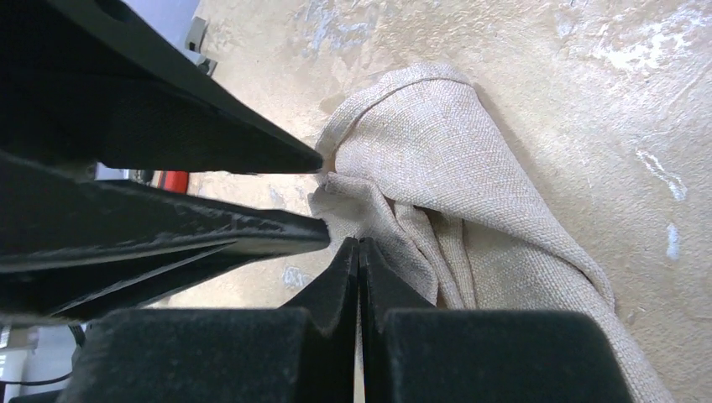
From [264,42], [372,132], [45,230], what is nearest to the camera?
[45,230]

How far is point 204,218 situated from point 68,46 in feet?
0.144

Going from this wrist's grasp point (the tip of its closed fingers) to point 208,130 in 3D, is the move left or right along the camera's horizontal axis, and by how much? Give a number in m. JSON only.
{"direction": "left", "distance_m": 0.041}

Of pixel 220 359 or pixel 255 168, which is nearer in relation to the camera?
pixel 220 359

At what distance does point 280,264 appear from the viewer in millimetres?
208

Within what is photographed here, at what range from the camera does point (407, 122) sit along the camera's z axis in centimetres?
12.6

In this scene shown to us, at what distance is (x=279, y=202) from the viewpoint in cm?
21.8

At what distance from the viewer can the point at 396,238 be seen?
0.126 meters

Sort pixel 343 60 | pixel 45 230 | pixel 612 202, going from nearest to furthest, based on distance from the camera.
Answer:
pixel 45 230, pixel 612 202, pixel 343 60

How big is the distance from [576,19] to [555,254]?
0.267ft

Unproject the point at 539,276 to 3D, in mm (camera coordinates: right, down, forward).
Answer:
(50, 20, 103)

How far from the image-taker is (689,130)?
9.8cm

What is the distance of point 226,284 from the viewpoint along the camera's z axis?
0.244 meters

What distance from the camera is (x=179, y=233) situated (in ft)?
0.273

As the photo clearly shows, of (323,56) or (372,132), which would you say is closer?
(372,132)

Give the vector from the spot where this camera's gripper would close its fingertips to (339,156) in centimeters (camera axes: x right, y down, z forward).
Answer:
(-0.8, -3.6, 0.0)

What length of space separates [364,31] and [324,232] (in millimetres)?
123

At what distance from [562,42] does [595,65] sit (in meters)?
0.015

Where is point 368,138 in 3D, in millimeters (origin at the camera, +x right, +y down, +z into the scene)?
(2, -26, 139)

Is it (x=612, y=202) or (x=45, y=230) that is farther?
(x=612, y=202)

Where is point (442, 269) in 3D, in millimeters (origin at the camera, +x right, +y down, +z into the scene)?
(27, 21, 121)

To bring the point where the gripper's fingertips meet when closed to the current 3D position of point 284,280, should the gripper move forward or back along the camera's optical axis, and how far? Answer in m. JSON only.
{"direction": "forward", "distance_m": 0.054}

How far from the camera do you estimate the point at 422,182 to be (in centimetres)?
12.0

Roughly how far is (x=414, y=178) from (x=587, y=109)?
59mm

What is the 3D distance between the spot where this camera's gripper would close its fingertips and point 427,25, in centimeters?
10.4

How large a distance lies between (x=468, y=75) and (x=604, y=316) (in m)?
0.100

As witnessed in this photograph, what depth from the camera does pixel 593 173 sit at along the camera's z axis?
11.1 centimetres
